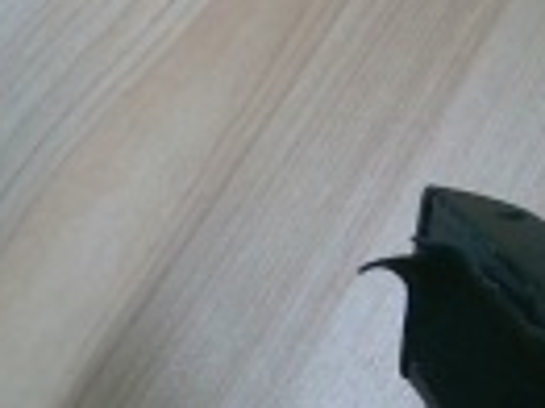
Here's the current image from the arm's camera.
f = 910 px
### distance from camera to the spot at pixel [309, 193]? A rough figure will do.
Roughly 17 cm.

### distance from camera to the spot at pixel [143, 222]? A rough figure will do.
Roughly 16 cm.

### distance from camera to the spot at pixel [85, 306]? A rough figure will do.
Roughly 15 cm.

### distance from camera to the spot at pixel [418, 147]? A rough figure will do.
Roughly 18 cm.

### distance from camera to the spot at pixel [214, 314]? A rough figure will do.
Roughly 15 cm.

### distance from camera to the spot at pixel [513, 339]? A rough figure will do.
Roughly 9 cm.

